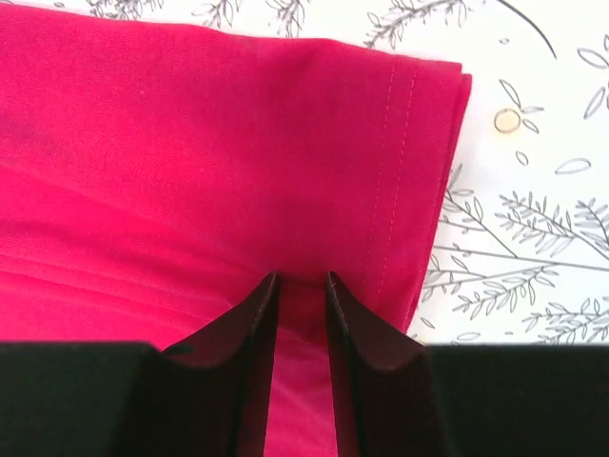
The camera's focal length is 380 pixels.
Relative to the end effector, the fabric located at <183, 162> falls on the left.
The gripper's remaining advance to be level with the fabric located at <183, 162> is 27 mm.
